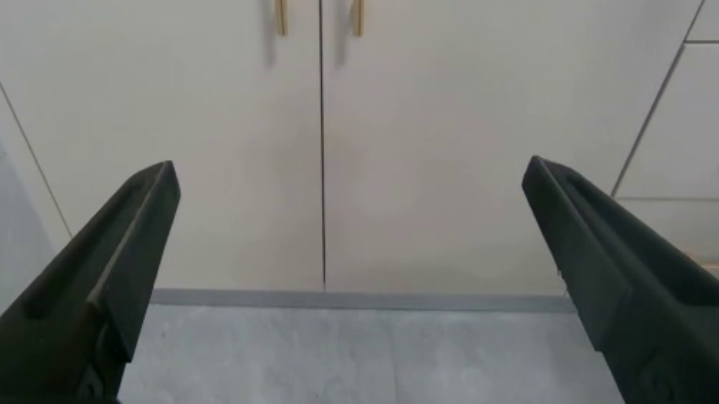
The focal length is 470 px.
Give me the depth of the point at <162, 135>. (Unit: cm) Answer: around 55.7 cm
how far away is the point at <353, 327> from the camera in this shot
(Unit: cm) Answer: around 82.9 cm
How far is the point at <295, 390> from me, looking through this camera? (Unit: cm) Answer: around 73.1 cm
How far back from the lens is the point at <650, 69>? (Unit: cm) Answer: around 54.0 cm
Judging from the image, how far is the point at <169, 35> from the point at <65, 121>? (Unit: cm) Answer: around 18.3 cm
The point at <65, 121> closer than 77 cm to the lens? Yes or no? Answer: yes
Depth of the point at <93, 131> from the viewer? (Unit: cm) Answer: around 54.7 cm
